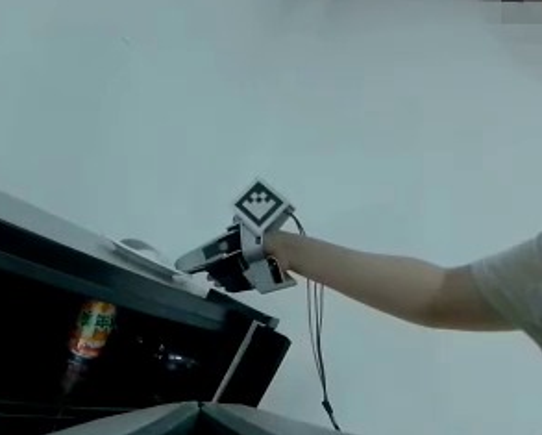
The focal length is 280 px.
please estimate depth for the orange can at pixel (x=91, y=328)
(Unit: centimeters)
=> 31.3 centimeters or so.
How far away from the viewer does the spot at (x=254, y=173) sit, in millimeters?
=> It's roughly 865 millimeters from the lens.
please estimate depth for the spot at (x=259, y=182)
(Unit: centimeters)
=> Close to 41.9 centimeters.
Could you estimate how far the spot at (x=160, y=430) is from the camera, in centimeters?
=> Around 6.7 centimeters.
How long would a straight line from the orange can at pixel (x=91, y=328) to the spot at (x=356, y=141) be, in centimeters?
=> Around 79.7 centimeters.
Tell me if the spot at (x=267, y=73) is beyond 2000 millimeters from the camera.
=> No
